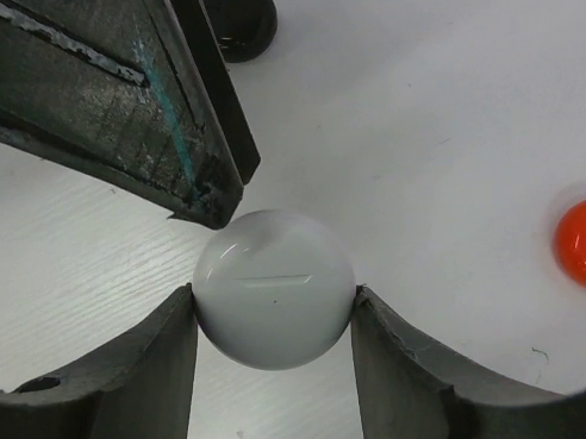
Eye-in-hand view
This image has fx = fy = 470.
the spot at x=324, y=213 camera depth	10.0 inches
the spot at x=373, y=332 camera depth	4.2 inches
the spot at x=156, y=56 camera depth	3.9 inches
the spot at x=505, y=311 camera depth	9.5 inches
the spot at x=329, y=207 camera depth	10.1 inches
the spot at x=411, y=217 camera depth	10.0 inches
